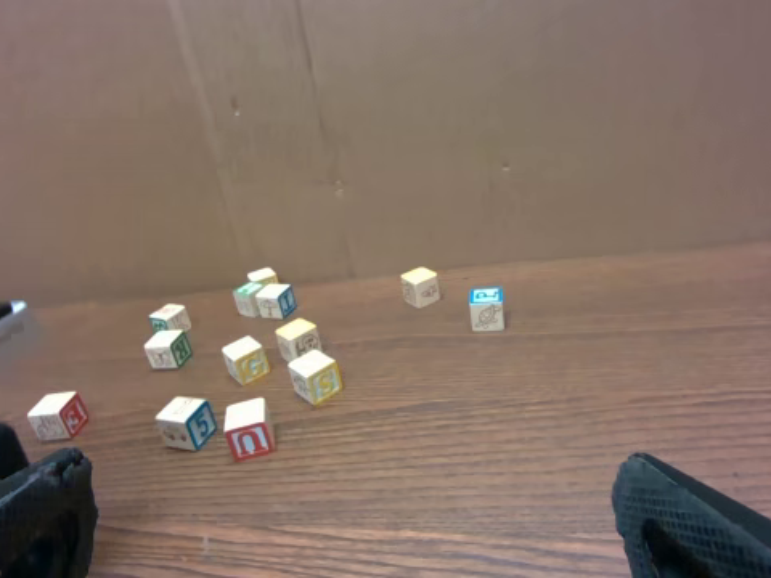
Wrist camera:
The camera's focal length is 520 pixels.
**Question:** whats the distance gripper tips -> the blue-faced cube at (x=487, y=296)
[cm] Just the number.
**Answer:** 40.6

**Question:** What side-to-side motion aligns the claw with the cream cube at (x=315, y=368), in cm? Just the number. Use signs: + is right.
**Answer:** -4.3

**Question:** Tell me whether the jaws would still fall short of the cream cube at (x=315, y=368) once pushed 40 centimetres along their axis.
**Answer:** no

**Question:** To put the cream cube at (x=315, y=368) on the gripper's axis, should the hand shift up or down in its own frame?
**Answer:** down

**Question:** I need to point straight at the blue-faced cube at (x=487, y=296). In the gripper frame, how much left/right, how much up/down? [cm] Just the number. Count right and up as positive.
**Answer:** (11.0, -13.7)

